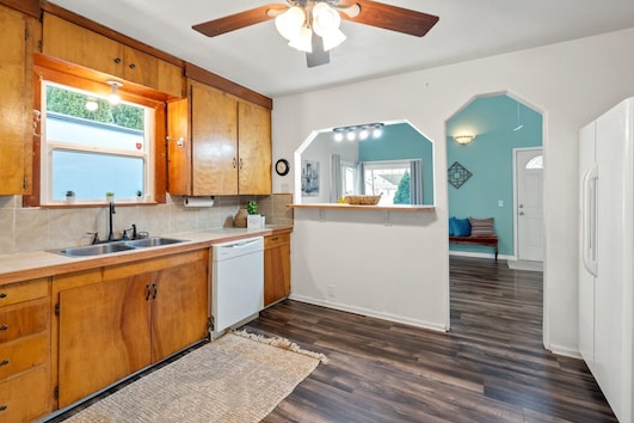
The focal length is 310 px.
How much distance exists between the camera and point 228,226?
12.7 ft

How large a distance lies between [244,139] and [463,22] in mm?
2399

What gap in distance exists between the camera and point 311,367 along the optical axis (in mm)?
2378

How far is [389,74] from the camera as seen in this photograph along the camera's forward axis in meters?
3.12

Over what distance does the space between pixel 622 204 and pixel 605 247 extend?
36 centimetres

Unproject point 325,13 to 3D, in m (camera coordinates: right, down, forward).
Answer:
(0.04, -0.89, 1.37)

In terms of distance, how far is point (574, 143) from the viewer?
2.43 metres

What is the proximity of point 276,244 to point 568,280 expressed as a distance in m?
2.80

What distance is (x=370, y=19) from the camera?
1617mm

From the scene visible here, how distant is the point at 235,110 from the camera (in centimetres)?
342

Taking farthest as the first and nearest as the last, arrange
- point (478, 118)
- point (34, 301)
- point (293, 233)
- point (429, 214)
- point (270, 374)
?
point (478, 118)
point (293, 233)
point (429, 214)
point (270, 374)
point (34, 301)

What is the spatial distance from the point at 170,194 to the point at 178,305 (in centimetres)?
114

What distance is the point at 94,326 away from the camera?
2.05 m

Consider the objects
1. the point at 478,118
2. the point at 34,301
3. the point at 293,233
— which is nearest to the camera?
the point at 34,301

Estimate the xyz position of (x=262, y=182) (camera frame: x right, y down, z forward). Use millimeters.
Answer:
(-675, -367, 3855)

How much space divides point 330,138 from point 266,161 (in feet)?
8.92

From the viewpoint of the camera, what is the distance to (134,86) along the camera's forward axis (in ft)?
8.65

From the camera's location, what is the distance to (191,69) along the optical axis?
9.57ft

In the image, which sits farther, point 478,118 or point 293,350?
point 478,118

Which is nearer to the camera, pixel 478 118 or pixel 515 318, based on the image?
pixel 515 318

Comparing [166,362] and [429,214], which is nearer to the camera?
[166,362]

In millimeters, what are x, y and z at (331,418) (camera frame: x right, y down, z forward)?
(87, 1219, 1853)

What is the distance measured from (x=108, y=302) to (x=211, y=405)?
96 cm
